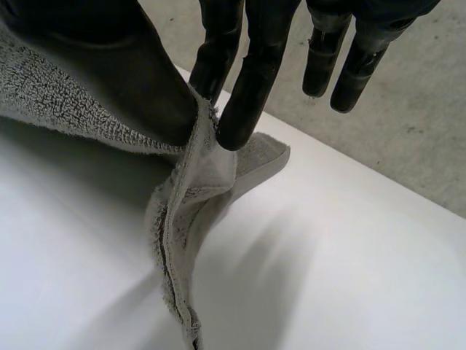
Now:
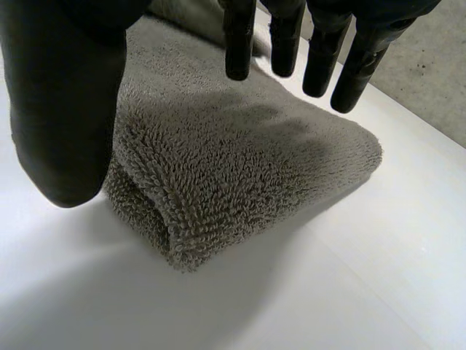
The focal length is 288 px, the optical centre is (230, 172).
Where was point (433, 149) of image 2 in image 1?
[331, 170]
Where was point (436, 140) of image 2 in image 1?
[334, 161]
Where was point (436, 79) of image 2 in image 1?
[326, 107]
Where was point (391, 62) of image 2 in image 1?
[287, 96]
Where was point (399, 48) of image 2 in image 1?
[291, 84]
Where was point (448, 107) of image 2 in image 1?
[340, 130]
